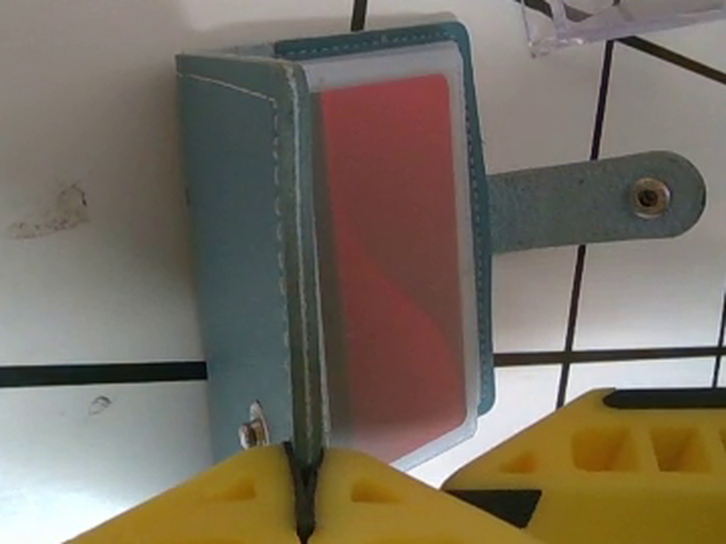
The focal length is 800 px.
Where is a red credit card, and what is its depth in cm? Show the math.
Pixel: (388, 209)
Endpoints: (389, 82), (399, 457)
Size in the image = √((399 - 389)² + (457 - 82)²) = 375 px
Actual size ≈ 8.2 cm
Distance from the camera = focal length · actual size / size in the image = 800 · 8.2 / 375 = 17.5 cm
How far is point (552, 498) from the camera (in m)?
0.124
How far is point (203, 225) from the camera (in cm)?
15.0
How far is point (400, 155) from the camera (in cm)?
16.7
